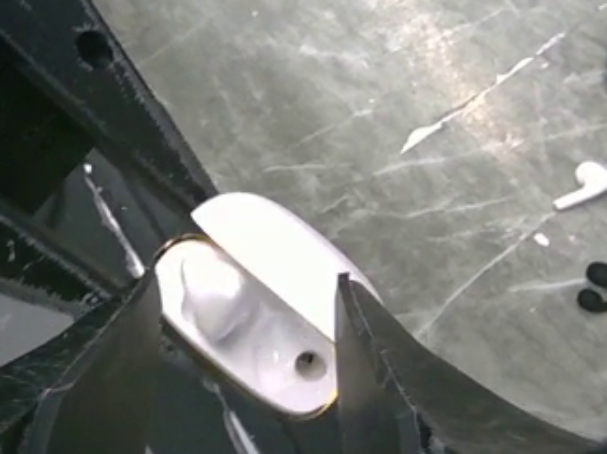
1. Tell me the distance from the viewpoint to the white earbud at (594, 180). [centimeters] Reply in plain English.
The camera depth at the white earbud at (594, 180) is 39.2 centimeters.
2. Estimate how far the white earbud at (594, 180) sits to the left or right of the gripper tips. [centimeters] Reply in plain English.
For the fingers to line up with the white earbud at (594, 180), the hand should shift 17.8 centimeters right.
